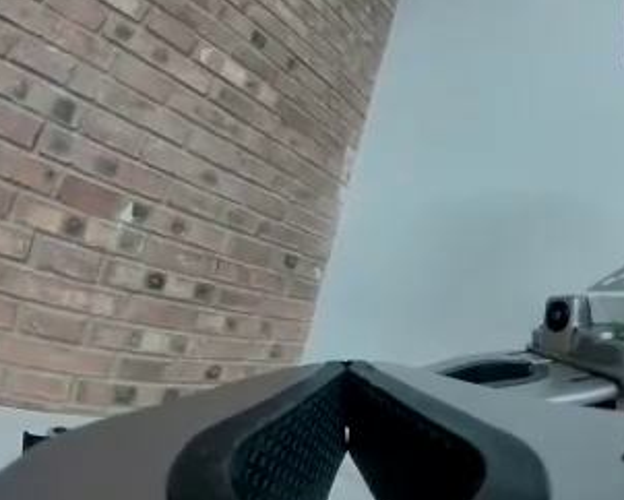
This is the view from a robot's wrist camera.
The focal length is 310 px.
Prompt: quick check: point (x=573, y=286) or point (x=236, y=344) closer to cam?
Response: Going with point (x=573, y=286).

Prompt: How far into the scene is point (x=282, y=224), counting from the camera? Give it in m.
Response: I'd say 0.776 m.

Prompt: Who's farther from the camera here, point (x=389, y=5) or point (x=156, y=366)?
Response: Farther: point (x=389, y=5)

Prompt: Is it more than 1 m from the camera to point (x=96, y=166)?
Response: no

